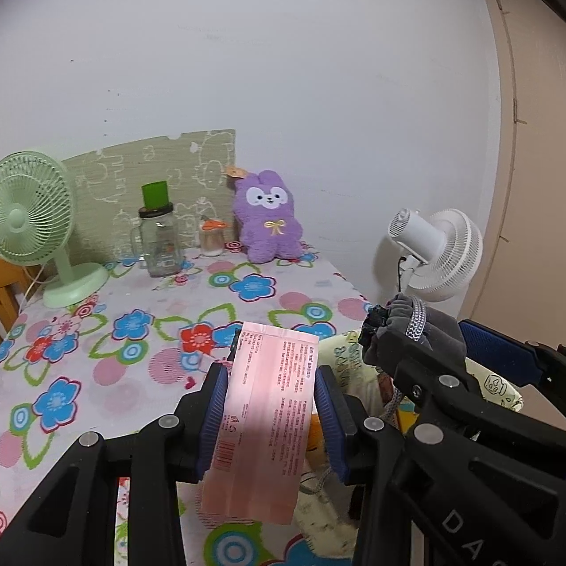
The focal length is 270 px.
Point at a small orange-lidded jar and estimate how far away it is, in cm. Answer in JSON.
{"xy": [212, 238], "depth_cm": 58.0}
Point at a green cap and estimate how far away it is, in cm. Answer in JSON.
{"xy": [155, 195], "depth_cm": 45.0}
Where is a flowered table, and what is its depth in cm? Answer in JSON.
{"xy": [132, 345], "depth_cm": 35.8}
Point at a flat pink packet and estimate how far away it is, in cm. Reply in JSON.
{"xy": [265, 416], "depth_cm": 10.6}
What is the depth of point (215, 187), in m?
0.598
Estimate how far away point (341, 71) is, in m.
0.500
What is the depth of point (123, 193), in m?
0.536
